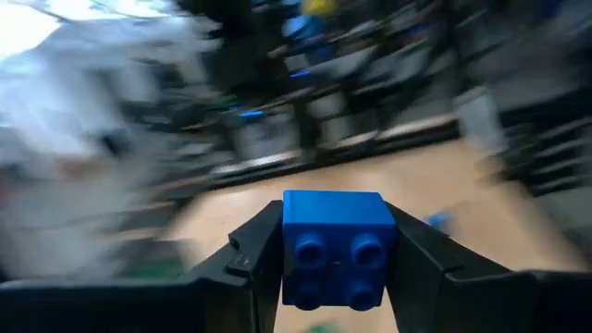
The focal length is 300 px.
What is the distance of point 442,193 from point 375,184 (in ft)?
0.48

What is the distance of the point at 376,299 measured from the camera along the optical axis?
89 millimetres

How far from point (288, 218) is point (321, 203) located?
0.01 meters

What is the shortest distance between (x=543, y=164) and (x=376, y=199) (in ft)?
2.42

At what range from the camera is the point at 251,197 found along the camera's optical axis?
80.3 cm

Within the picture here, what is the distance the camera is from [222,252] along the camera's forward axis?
6.8cm

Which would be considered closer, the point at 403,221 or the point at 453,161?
the point at 403,221

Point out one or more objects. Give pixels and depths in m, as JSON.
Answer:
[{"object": "blue brick", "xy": [335, 248], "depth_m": 0.084}]

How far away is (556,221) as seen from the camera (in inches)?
15.84

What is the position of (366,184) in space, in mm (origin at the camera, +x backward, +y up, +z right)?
(-669, -33, 152)

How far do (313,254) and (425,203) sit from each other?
1.656 ft

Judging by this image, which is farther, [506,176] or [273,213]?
[506,176]

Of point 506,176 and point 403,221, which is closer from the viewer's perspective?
point 403,221

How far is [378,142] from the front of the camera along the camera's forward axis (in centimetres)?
78.5

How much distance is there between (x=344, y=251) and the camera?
0.08 m

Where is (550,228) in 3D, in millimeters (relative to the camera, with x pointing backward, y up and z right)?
(-394, -79, 335)

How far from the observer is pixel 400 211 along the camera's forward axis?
95mm

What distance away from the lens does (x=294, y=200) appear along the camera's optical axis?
0.09 metres
